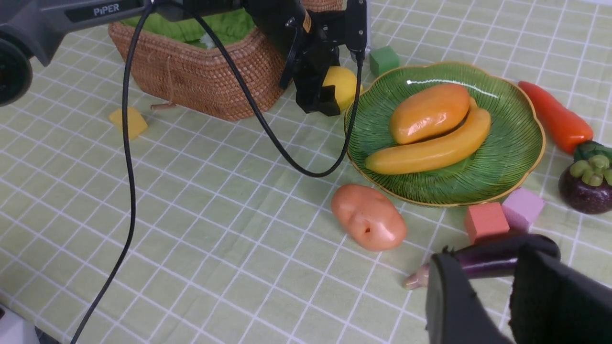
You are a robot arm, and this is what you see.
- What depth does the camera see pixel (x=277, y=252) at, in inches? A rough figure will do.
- 21 inches
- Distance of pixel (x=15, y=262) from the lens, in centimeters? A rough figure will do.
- 58 centimeters
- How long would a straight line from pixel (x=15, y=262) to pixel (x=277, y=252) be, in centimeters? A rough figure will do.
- 36 centimeters
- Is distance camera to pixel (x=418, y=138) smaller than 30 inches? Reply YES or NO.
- YES
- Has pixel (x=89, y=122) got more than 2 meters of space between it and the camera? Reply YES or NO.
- NO
